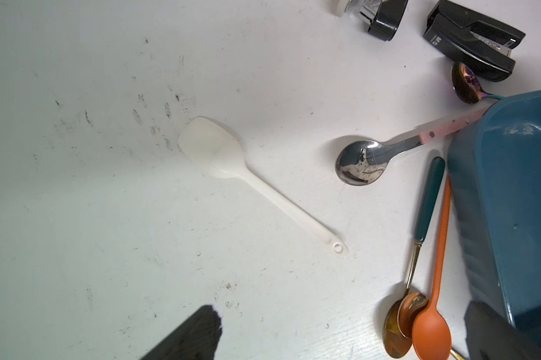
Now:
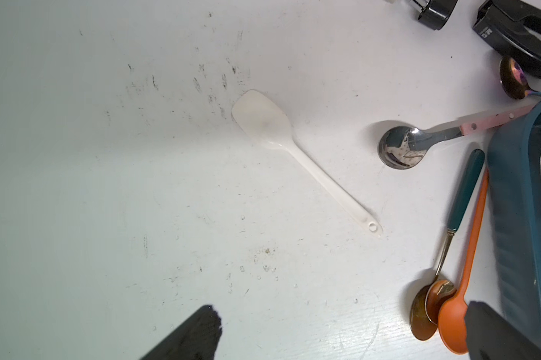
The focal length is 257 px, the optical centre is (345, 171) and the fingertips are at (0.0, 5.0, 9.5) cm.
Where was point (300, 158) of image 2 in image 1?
[256, 185]
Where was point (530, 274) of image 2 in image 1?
[494, 278]
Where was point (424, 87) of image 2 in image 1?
[380, 99]
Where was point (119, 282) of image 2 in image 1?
[61, 342]
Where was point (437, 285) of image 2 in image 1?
[408, 298]
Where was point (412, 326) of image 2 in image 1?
[386, 344]
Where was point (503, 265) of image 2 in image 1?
[471, 271]
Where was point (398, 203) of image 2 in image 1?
[363, 219]
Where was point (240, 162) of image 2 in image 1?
[191, 194]
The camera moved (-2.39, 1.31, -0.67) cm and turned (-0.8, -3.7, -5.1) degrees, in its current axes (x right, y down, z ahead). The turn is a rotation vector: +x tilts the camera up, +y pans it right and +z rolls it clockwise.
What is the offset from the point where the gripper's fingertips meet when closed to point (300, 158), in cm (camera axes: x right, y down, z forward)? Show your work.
Match in image 1: (256, 185)
Lens distortion: small
With the camera's turn undone = (256, 185) rotated by (0.8, 3.7, 5.1) degrees = (274, 174)
Disparity in x = 274 - 300 = -26 px
Pixels from centre = 274 - 345 = -71 px
Depth = (focal length · move right - pixels from centre · move ahead) / disparity = (257 · (-2.39) - (-71) · (-0.67)) / (-26) = (-614.23 - 47.57) / (-26) = -661.8 / (-26) = 25.5 cm
Right of the camera ≈ -4.5 cm
Down from the camera ≈ -1.1 cm
From the fingertips = (right, down, depth) - fingertips = (-4.5, -1.1, 25.5) - (0.0, 5.0, 9.5) = (-4.5, -6.1, 16.0) cm
Between the fingers? no
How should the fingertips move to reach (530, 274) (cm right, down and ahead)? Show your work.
Match in image 1: (494, 278)
Lens distortion: small
With the camera's turn undone = (494, 278) rotated by (0.8, 3.7, 5.1) degrees = (506, 292)
Disparity in x = 506 - 530 = -24 px
Pixels from centre = 506 - 345 = 161 px
Depth = (focal length · move right - pixels from centre · move ahead) / disparity = (257 · (-2.39) - 161 · (-0.67)) / (-24) = (-614.23 - (-107.87)) / (-24) = -506.36 / (-24) = 21.1 cm
Right of the camera ≈ 15.2 cm
Down from the camera ≈ 8.0 cm
From the fingertips = (right, down, depth) - fingertips = (15.2, 8.0, 21.1) - (0.0, 5.0, 9.5) = (15.2, 3.0, 11.6) cm
Between the fingers? no
